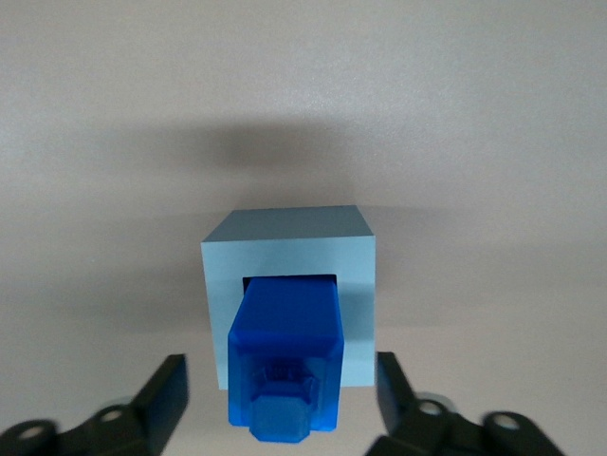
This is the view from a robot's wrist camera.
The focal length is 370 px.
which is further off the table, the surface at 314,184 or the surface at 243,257 The surface at 243,257 is higher.
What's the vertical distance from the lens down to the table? The camera is at 26.3 centimetres.
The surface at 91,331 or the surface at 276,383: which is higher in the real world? It's the surface at 276,383.
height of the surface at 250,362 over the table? It's 13.9 centimetres up.
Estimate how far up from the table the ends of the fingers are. The drop is 12.6 centimetres.
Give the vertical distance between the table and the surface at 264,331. Its height is 13.1 centimetres.
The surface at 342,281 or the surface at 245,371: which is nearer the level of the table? It's the surface at 342,281.
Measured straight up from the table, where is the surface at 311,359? It's 13.8 centimetres up.
